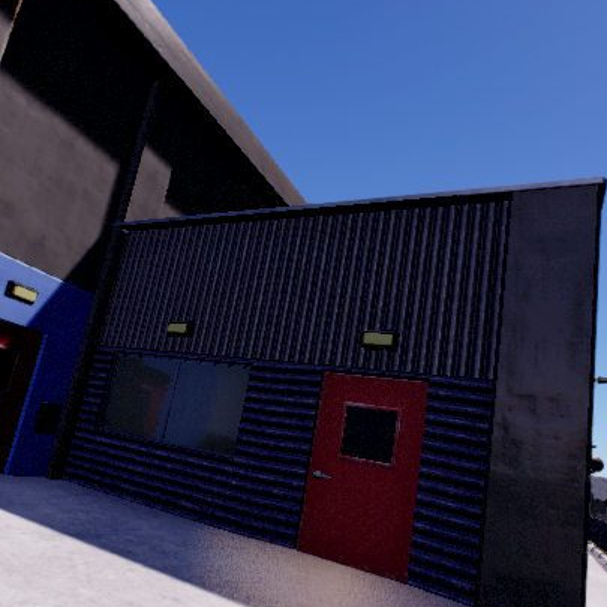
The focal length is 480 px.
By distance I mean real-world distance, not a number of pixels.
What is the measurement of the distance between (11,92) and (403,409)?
26.0ft

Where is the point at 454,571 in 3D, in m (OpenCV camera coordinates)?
(1.72, 3.09, 5.44)

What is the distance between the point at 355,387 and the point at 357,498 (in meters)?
1.48

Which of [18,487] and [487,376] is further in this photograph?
[18,487]

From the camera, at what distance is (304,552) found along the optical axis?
6240mm

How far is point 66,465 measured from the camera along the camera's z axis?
8327mm

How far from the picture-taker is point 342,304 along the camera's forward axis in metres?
7.20

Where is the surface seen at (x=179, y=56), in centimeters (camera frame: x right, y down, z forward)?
(-268, -521, 1043)

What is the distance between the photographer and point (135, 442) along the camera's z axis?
7864 millimetres

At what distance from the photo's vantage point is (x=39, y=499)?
6173 mm

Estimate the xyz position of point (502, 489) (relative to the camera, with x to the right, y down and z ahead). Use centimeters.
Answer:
(219, 208, 537)

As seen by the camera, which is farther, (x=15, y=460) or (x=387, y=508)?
(x=15, y=460)

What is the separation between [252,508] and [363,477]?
5.53 ft

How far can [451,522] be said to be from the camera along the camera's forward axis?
563cm

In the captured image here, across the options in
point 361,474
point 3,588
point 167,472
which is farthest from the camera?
point 167,472

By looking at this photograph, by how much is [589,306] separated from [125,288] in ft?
24.9

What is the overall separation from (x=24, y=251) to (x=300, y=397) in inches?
209

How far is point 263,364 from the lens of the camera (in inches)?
291

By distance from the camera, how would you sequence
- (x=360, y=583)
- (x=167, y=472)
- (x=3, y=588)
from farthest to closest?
(x=167, y=472) > (x=360, y=583) > (x=3, y=588)

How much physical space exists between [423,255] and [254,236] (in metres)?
2.92

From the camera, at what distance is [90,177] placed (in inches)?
361

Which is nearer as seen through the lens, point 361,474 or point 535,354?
point 535,354

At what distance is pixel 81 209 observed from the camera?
8.96m
